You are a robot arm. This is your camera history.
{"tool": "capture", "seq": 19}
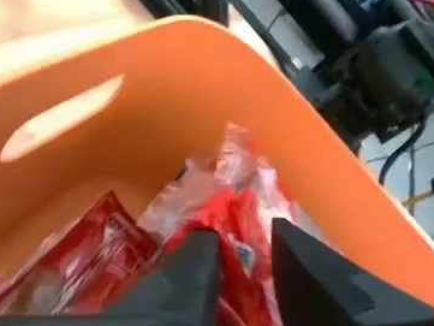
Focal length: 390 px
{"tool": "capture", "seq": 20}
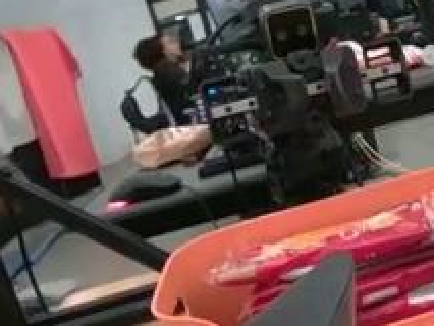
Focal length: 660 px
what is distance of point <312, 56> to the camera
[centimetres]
59.6 cm.
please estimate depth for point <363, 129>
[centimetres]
102.9 cm.
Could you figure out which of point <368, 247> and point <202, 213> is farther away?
Point <202, 213>.
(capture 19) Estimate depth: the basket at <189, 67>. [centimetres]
18.4 cm.
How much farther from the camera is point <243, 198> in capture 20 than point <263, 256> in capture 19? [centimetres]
91.7 cm.
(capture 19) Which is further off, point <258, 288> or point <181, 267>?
Point <258, 288>.
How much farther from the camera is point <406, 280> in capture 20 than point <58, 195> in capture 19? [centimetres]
25.0 cm.
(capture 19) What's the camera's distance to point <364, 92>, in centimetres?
35.9 cm.
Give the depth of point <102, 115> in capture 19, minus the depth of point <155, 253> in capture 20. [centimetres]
-59.1 cm.
